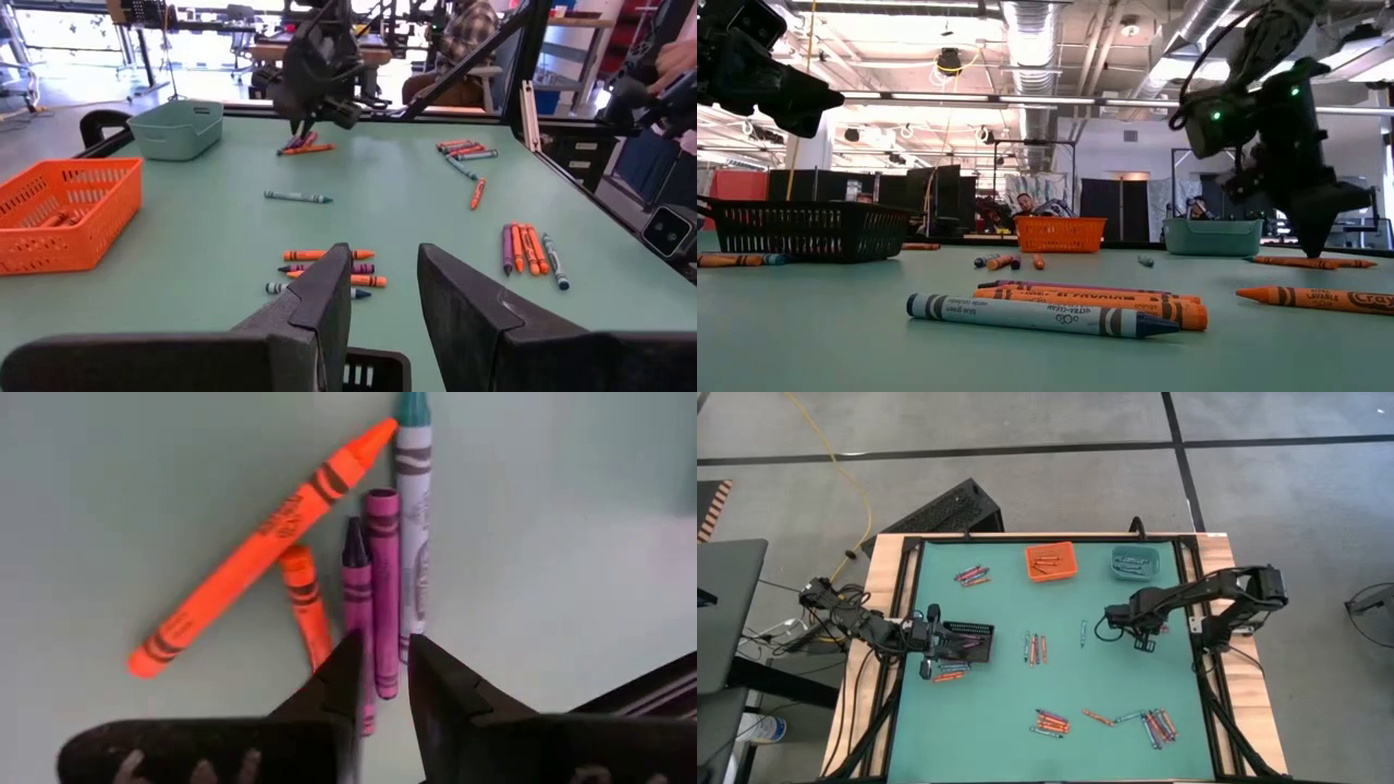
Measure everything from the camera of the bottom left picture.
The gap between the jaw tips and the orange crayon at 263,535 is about 5.1 centimetres.
